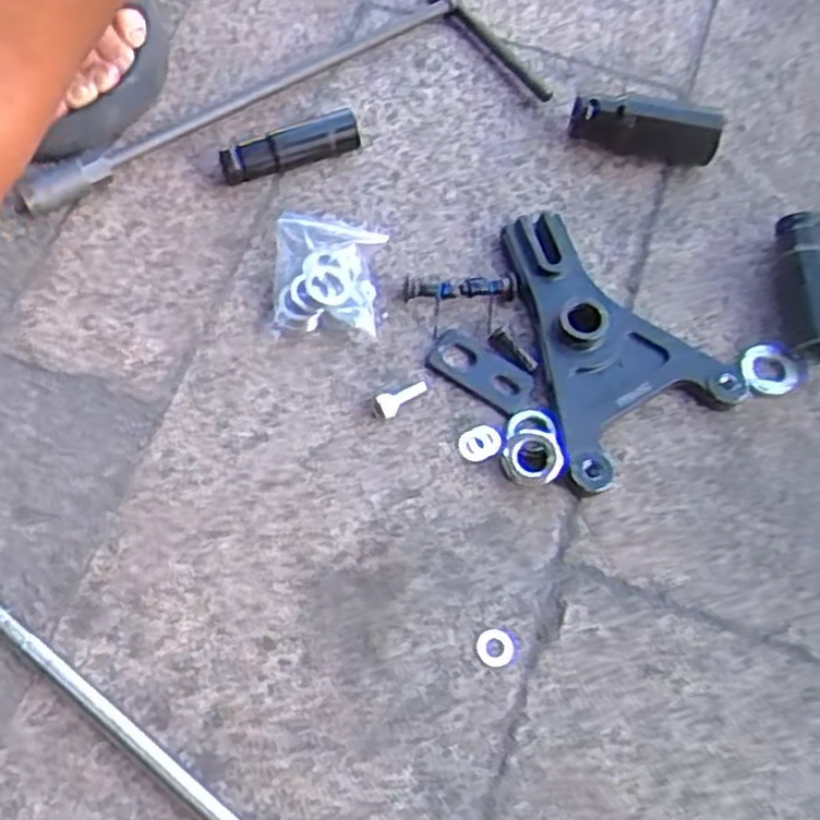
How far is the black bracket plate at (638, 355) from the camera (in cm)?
42.6
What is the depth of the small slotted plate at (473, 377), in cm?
43.1
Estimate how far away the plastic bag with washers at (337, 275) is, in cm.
44.5
